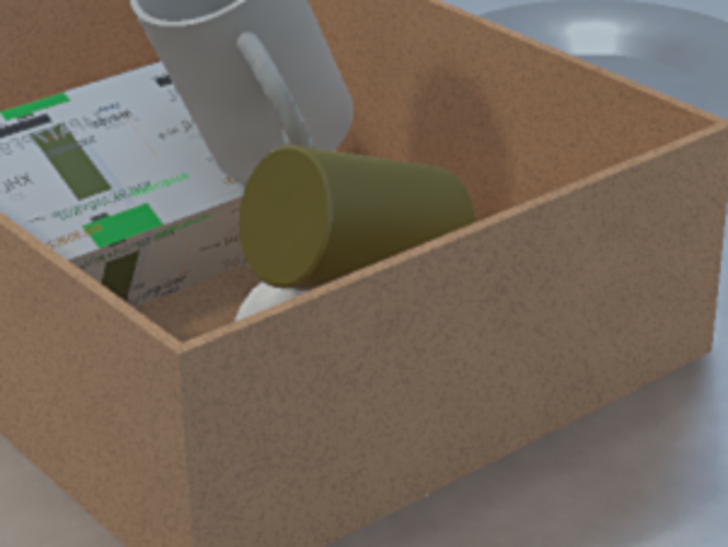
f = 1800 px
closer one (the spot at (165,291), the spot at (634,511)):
spot at (634,511)
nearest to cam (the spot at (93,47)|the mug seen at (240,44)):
mug seen at (240,44)
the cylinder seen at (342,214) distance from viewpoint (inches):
28.6
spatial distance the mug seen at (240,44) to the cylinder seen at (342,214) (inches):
4.6
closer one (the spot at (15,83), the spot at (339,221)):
spot at (339,221)
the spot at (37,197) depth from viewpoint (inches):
33.5
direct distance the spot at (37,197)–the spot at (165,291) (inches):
3.7
